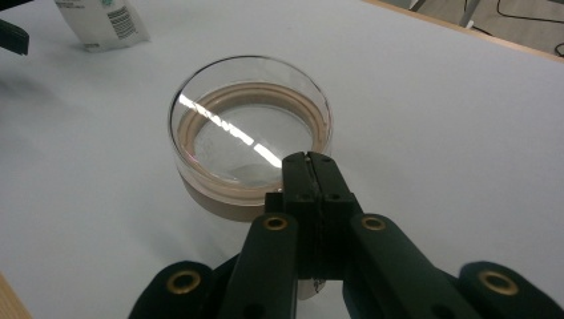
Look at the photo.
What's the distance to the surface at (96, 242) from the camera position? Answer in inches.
8.3 inches
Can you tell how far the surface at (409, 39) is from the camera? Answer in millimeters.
368 millimeters
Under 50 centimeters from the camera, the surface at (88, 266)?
yes
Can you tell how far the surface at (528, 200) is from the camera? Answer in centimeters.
23.0 centimeters
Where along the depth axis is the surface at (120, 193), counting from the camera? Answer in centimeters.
23.5 centimeters
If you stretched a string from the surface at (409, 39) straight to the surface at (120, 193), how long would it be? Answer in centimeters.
37.1 centimeters
